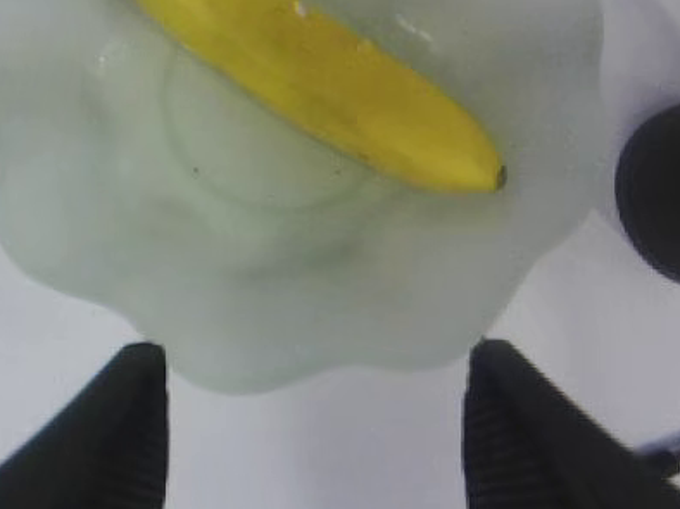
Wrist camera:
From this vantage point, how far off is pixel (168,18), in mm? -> 287 mm or so.
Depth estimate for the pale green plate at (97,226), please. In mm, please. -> Roughly 300 mm.
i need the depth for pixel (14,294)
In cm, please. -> About 30.4 cm from the camera.
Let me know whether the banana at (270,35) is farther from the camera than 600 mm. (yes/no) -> No
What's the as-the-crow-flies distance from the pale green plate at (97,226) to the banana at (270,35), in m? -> It's about 0.092 m.
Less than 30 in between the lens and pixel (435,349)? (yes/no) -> Yes
